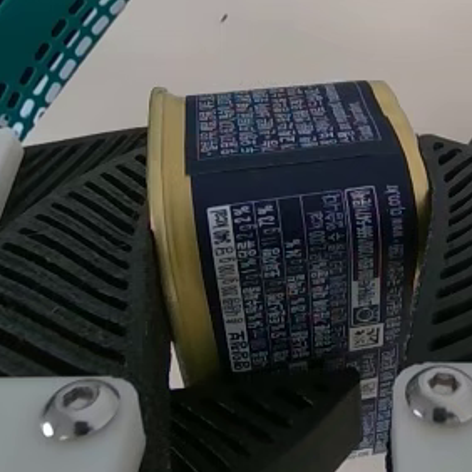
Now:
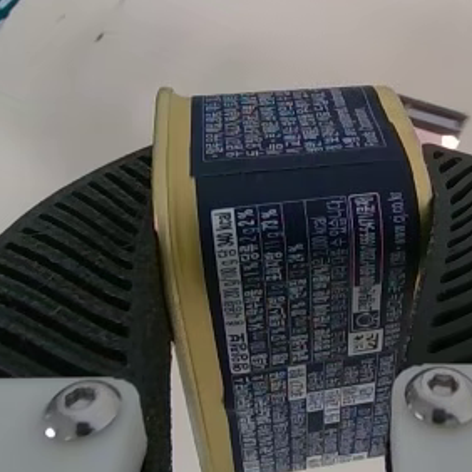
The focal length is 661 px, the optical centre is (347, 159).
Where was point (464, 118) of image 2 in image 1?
out of view
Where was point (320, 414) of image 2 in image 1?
moved
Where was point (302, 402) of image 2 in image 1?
moved
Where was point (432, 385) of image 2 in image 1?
on the gripper
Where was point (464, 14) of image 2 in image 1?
out of view
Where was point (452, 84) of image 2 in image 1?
out of view
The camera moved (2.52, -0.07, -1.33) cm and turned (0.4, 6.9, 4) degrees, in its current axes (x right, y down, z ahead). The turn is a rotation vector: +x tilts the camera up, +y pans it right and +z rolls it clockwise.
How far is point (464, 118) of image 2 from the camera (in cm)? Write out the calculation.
In image 1: out of view, so can't triangulate
Depth by eye ~ 31.6 cm
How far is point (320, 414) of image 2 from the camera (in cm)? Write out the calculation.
In image 1: it moved, so can't triangulate
Depth by eye ~ 12.2 cm
